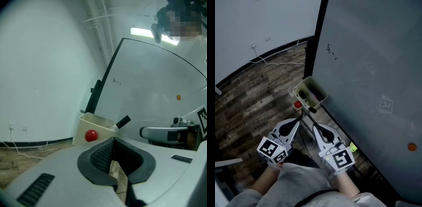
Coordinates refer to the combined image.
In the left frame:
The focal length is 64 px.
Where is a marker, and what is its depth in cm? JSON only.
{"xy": [122, 122], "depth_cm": 16.6}
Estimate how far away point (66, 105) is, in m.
1.44
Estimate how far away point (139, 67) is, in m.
0.33
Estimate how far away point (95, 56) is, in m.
1.89
